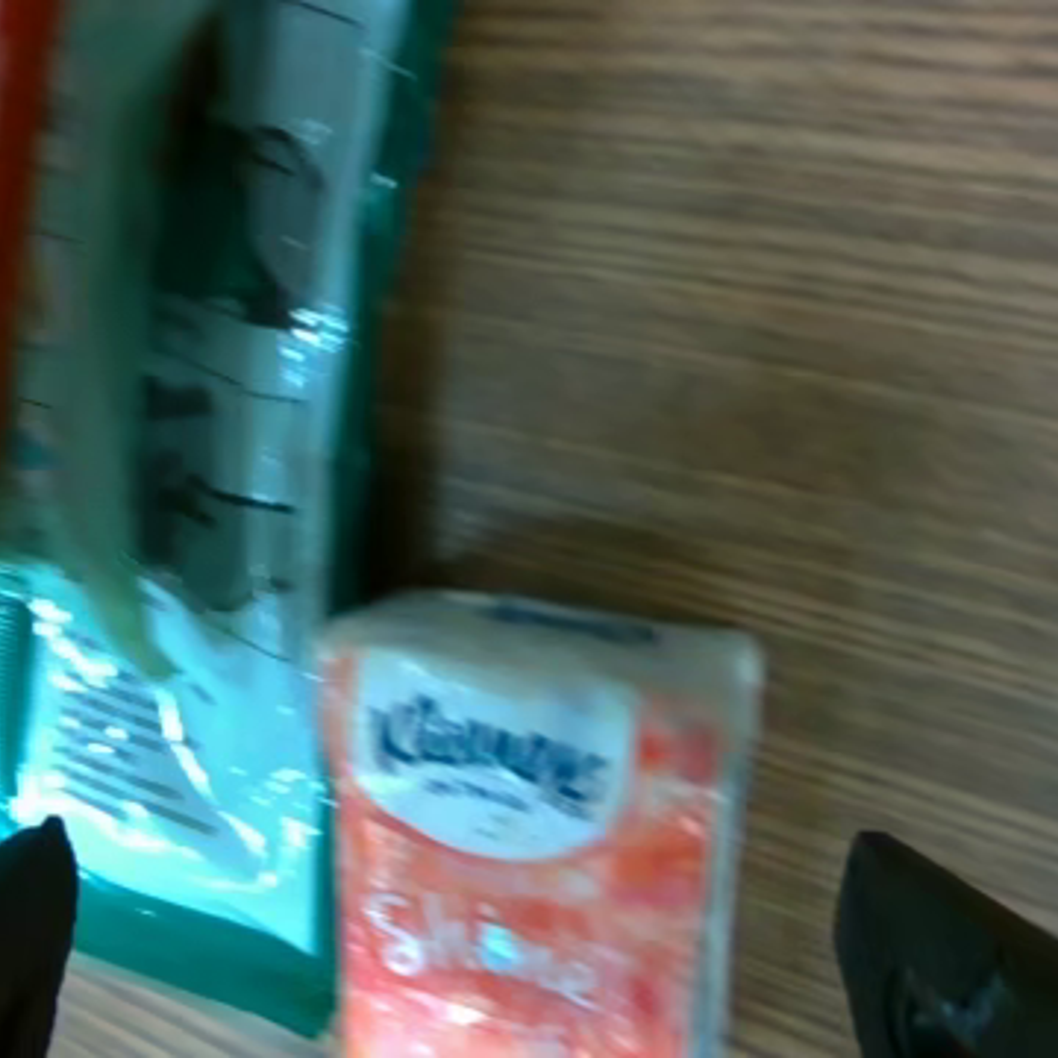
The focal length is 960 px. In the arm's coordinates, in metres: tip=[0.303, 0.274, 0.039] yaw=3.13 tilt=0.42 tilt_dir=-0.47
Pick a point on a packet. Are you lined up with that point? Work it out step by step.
Packet: at (539, 724)
Where the gripper would land: (520, 781)
Error right in the picture: about 0.002 m
Error up in the picture: about 0.007 m
Picture right, in the arm's axes = (cos(yaw), sin(yaw)) = (cos(3.13), sin(3.13)) = (-1.000, 0.012)
Picture up, in the arm's axes = (-sin(yaw), cos(yaw)) = (-0.012, -1.000)
Move = error right * picture right + error up * picture up = 0.002 * (-1.000, 0.012) + 0.007 * (-0.012, -1.000) = (-0.002, -0.007) m
Target = tip + move = (0.303, 0.274) + (-0.002, -0.007) = (0.301, 0.267) m
Distance to move = sqrt((-0.002)^2 + (-0.007)^2) = 0.007 m
Lined up (within 0.02 m)? 0.007 < 0.02, so yes
